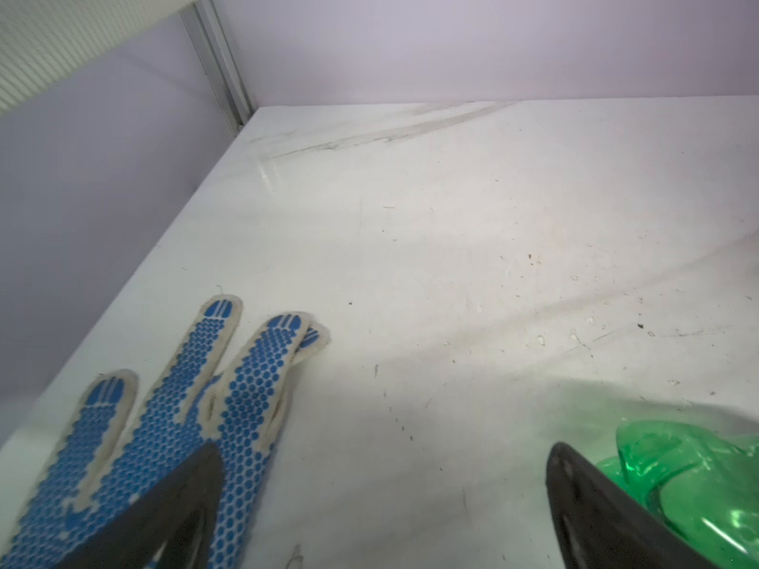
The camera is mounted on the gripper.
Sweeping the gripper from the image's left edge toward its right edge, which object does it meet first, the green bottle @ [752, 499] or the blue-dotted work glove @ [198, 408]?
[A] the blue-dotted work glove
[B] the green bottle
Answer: A
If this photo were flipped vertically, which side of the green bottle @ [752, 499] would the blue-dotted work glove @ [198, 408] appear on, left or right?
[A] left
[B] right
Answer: A
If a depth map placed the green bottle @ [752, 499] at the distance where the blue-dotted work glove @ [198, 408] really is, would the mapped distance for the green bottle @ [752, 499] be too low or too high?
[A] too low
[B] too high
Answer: B
